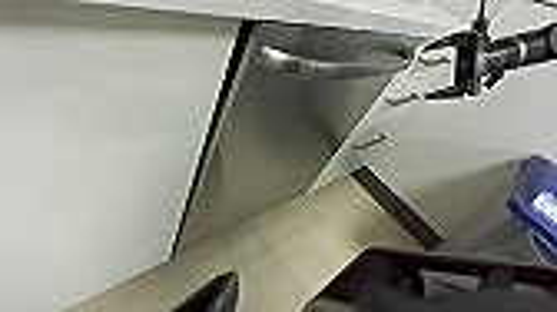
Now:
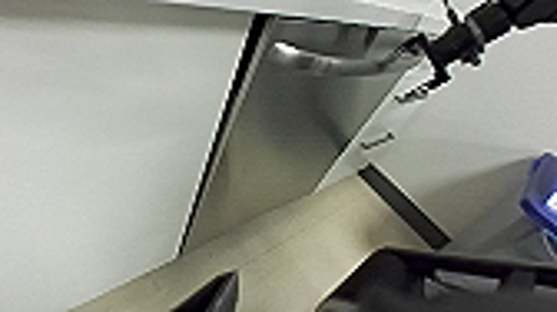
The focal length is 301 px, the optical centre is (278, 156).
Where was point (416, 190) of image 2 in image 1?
[408, 191]
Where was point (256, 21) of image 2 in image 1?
[243, 28]
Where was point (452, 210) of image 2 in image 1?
[444, 211]
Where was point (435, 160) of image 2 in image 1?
[427, 162]
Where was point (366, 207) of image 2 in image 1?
[359, 207]
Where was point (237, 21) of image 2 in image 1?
[223, 28]
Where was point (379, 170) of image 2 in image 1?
[372, 171]
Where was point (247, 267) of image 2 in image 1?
[241, 267]
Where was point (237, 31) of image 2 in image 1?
[223, 38]
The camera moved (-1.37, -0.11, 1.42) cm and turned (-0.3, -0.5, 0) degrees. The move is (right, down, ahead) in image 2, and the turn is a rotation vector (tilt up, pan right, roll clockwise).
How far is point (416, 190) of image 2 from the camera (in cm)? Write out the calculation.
Match in image 1: (408, 191)
Lens distortion: small
Corrected for the turn = (408, 191) rotated by (0.3, 0.5, 0) degrees = (411, 190)
Shift in x = 411 - 416 = -5 px, too small to triangulate
Estimated depth: about 145.9 cm
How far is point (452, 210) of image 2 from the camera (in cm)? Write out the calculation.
Match in image 1: (444, 211)
Lens distortion: small
Corrected for the turn = (444, 211) rotated by (0.3, 0.5, 0) degrees = (447, 210)
Shift in x = 447 - 452 = -5 px, too small to triangulate
Estimated depth: about 136.7 cm
